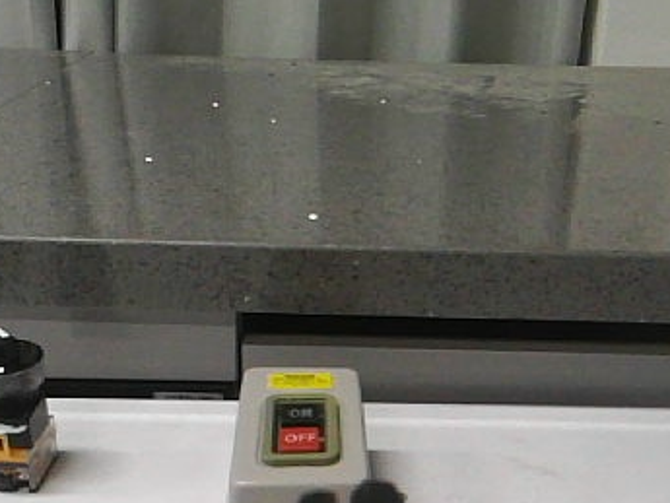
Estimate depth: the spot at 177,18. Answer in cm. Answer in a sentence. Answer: From the viewpoint of this photo, the spot at 177,18 is 111.4 centimeters away.
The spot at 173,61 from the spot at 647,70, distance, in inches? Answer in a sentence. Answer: Measured in 3D, the distance from the spot at 173,61 to the spot at 647,70 is 20.4 inches.
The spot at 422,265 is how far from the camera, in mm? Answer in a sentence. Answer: The z-distance from the camera to the spot at 422,265 is 500 millimeters.
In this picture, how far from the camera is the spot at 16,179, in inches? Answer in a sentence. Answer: The spot at 16,179 lies at roughly 23.5 inches from the camera.
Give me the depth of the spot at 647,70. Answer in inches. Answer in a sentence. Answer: The spot at 647,70 appears at a camera distance of 41.9 inches.
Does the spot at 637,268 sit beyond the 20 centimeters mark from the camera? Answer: Yes.
